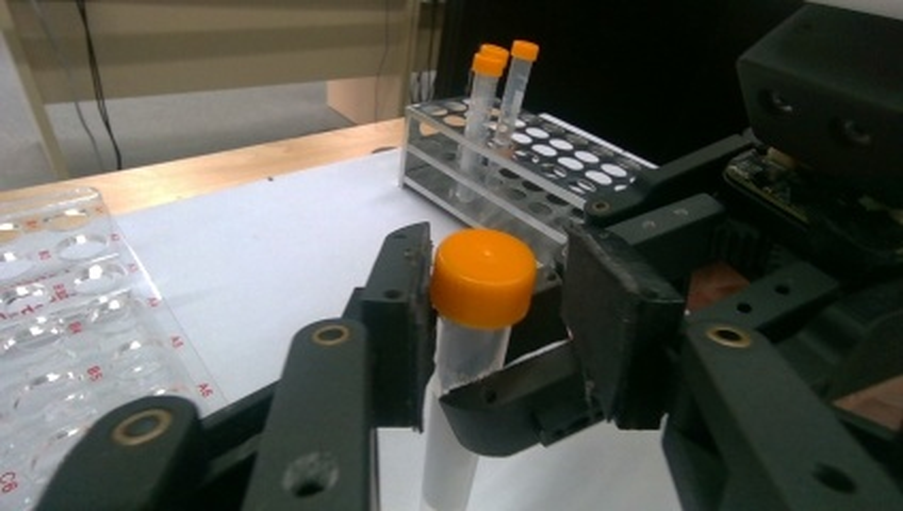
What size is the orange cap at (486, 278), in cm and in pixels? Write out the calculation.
Actual size: about 1.9 cm
Edge pixels: (435, 271), (532, 286)
Size in pixels = sqrt((532 - 435)^2 + (286 - 271)^2) = 98 px
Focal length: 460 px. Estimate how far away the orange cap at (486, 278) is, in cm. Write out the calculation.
Depth = focal length * actual size / size in pixels = 460 * 1.9 / 98 = 8.9 cm
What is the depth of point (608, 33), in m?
1.131
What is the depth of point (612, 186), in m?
0.310
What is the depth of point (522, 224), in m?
0.338
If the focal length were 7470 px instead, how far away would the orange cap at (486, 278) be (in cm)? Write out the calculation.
Depth = focal length * actual size / size in pixels = 7470 * 1.9 / 98 = 144.8 cm
